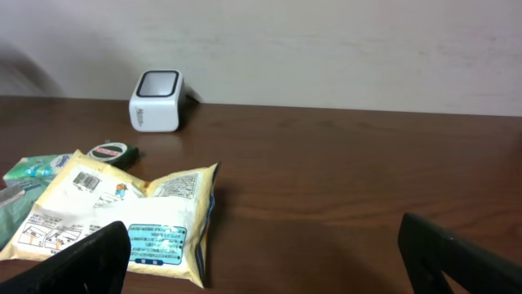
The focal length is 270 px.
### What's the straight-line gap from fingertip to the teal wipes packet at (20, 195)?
Roughly 33.4 centimeters.

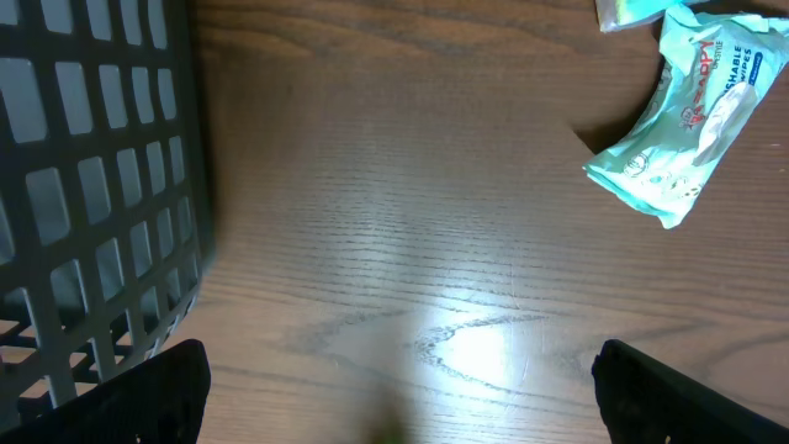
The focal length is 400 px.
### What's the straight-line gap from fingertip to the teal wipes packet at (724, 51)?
Roughly 22.6 centimeters.

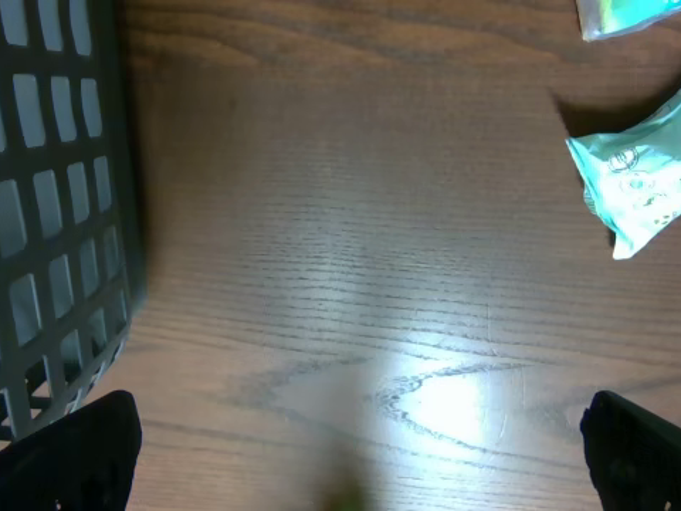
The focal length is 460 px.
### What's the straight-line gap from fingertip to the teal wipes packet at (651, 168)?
Roughly 19.8 centimeters.

